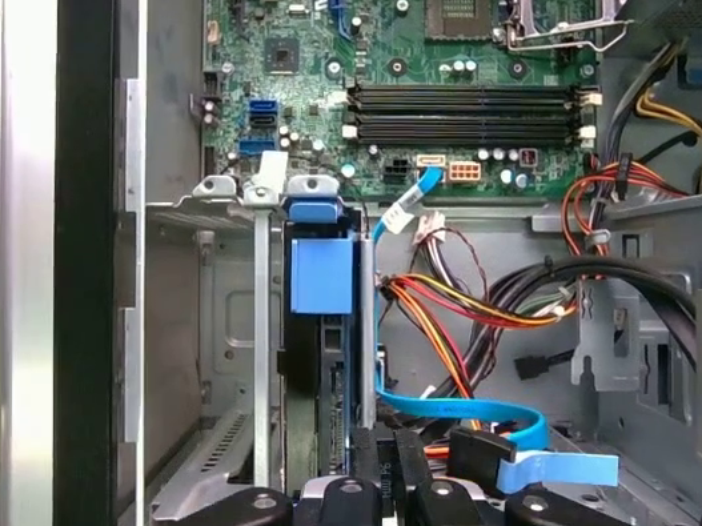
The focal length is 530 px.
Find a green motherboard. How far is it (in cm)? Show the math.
Pixel: (384, 15)
Endpoints: (204, 63), (594, 63)
Size in pixels = 594 − 204 = 390 px
Real size ≈ 24.4 cm
Distance = focal length × real size ÷ size in pixels = 530 × 24.4 ÷ 390 = 33.2 cm
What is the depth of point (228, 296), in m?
0.340
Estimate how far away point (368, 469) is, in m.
0.129
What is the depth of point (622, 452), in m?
0.300
